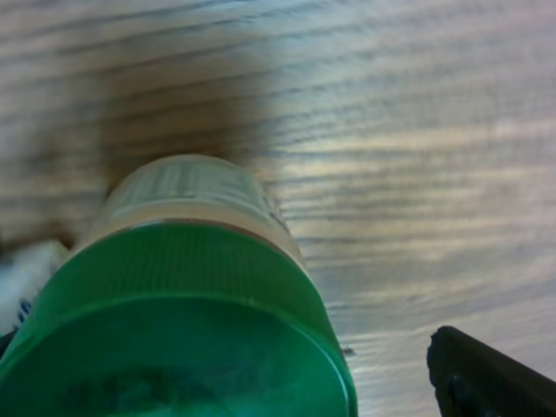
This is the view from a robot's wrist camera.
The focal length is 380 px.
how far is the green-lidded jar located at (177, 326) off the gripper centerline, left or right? 11 millimetres to the left.
